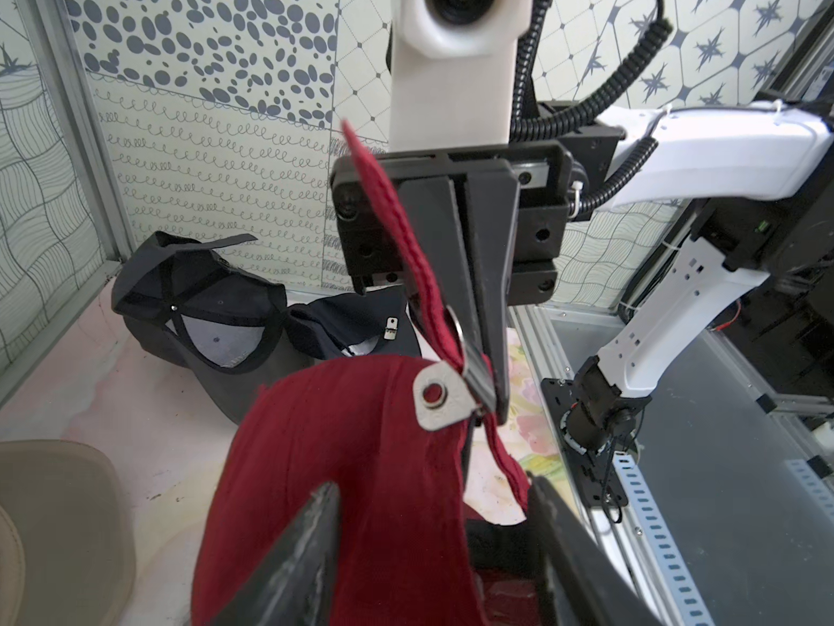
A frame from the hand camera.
### Is the gripper to the left or right of the beige hat seen at (9, 512) in the image?
Options: left | right
right

### Looking at the photo, should the gripper move up or down to increase its distance from the silver buckle seen at (442, 397)?
Options: down | up
down

### Is the silver buckle seen at (442, 397) positioned on the right or on the left of the beige hat seen at (9, 512), as seen in the image?
Options: right | left
right

